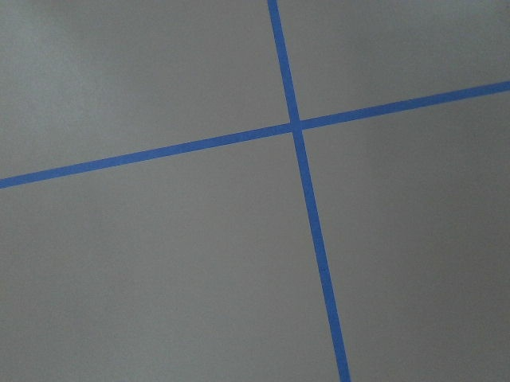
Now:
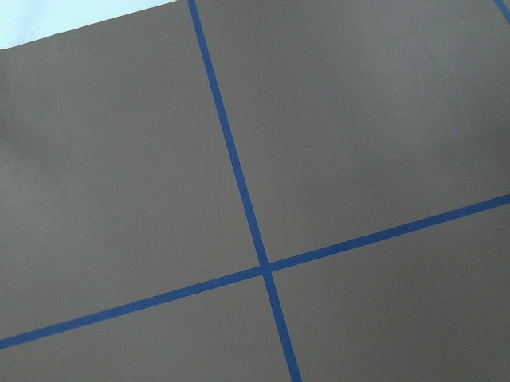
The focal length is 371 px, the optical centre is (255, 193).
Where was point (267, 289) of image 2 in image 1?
[295, 147]
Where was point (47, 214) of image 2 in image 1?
[60, 50]
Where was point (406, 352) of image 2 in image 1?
[436, 222]
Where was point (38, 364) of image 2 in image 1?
[54, 202]
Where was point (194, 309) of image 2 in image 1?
[216, 162]
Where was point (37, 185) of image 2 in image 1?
[49, 18]
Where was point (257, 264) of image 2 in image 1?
[288, 121]
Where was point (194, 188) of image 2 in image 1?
[223, 32]
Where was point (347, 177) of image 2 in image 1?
[398, 32]
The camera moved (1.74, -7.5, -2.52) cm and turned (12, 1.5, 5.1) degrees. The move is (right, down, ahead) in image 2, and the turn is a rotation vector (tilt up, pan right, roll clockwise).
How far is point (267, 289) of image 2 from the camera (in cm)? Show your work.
In image 1: (295, 147)
Lens distortion: small
Without the rotation = (295, 147) rotated by (-12, -1.5, -5.1) degrees = (284, 222)
Shift in y = 222 - 289 = -67 px
Pixels from centre = 222 - 193 = 29 px
Depth = (focal length × move down - pixels from centre × move ahead) / shift = (371 × (-7.5) - 29 × (-2.52)) / (-67) = (-2782.5 - (-73.08)) / (-67) = -2709.42 / (-67) = 40.4 cm
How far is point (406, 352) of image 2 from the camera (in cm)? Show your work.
In image 1: (436, 222)
Lens distortion: small
Without the rotation = (436, 222) rotated by (-12, -1.5, -5.1) degrees = (435, 285)
Shift in y = 285 - 352 = -67 px
Pixels from centre = 285 - 193 = 92 px
Depth = (focal length × move down - pixels from centre × move ahead) / shift = (371 × (-7.5) - 92 × (-2.52)) / (-67) = (-2782.5 - (-231.84)) / (-67) = -2550.66 / (-67) = 38.1 cm
